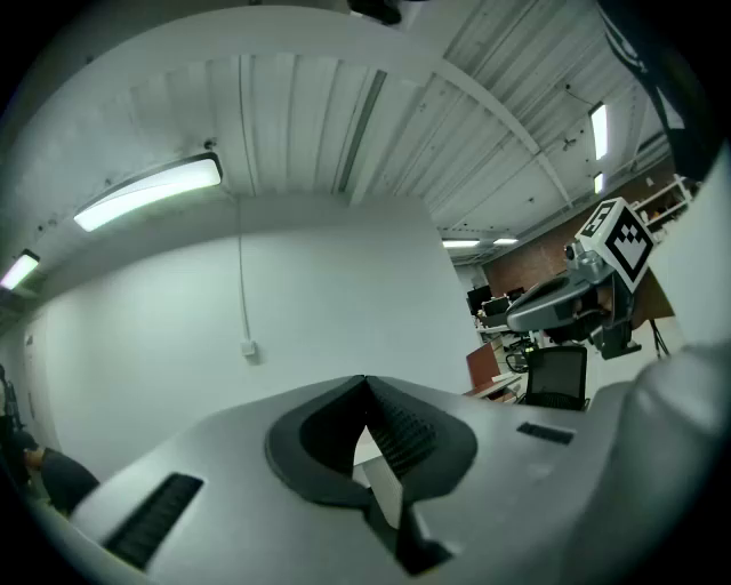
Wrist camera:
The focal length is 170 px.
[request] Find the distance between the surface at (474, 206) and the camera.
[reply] Its depth is about 98.6 inches.
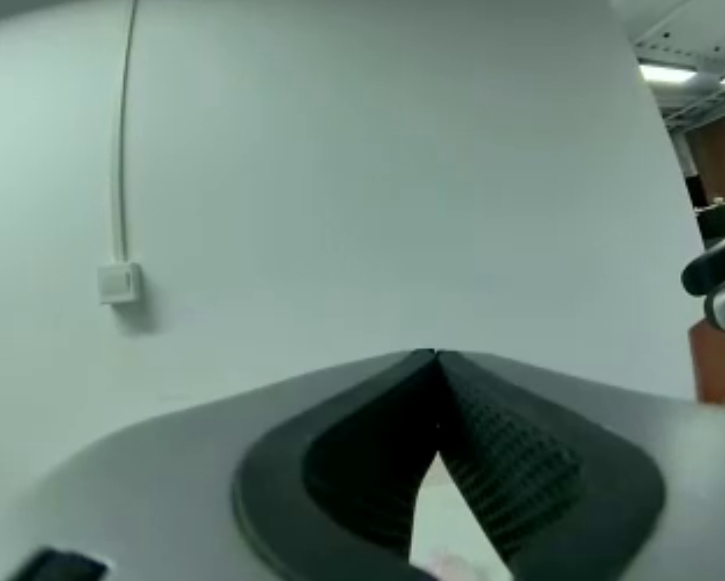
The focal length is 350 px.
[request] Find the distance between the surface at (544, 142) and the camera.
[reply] Its depth is about 38.4 inches.
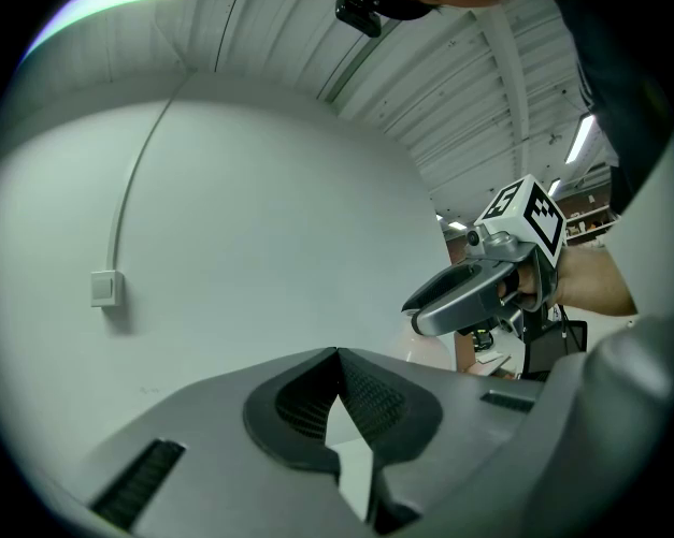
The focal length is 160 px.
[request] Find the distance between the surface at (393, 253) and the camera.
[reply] Its depth is about 33.3 inches.
